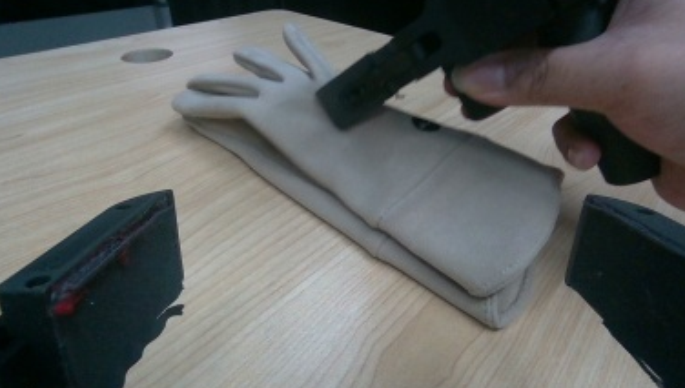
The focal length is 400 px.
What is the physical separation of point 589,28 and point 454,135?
0.07 m

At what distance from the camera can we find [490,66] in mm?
146

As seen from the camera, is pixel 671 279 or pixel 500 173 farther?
pixel 500 173

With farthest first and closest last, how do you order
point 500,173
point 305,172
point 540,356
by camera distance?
point 305,172
point 500,173
point 540,356

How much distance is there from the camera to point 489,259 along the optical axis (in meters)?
0.16

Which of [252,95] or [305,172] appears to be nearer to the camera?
[305,172]

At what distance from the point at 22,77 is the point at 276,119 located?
11.24 inches

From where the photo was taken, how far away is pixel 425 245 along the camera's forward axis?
16.7cm

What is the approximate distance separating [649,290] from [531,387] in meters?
0.08

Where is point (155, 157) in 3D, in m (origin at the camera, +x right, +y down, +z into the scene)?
(-0.117, -0.023, 0.245)

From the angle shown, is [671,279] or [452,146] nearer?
[671,279]

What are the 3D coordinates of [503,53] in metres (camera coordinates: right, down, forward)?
(0.059, -0.052, 0.146)

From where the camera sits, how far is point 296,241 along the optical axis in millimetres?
189

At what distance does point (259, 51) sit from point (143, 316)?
20.8cm

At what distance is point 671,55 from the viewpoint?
119 mm

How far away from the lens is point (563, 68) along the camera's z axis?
13.5 centimetres

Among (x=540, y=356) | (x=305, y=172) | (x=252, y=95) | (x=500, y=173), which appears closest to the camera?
(x=540, y=356)

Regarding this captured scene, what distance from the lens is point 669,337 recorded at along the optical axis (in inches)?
2.68

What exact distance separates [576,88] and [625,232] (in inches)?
3.05

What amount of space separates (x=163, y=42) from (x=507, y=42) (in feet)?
1.37

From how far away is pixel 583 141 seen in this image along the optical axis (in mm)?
167

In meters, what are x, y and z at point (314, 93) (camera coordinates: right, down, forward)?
(-0.016, -0.056, 0.220)

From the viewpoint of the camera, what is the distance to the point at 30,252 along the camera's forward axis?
176 millimetres
